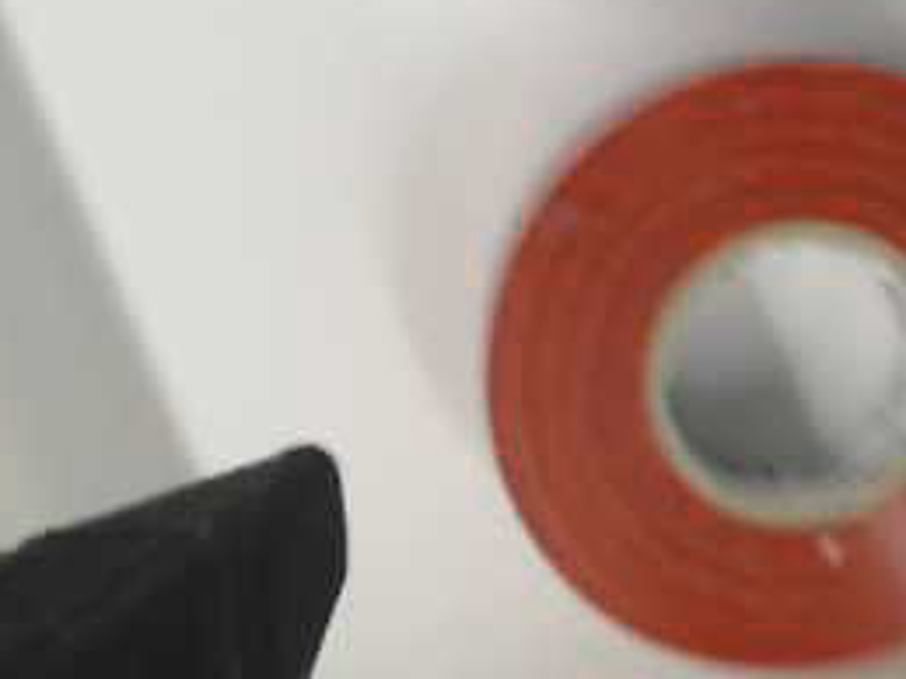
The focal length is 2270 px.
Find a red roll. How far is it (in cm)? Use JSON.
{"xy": [813, 145], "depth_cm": 26.4}
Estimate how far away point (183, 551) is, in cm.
12.8
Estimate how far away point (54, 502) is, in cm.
27.4
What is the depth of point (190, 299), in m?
0.28
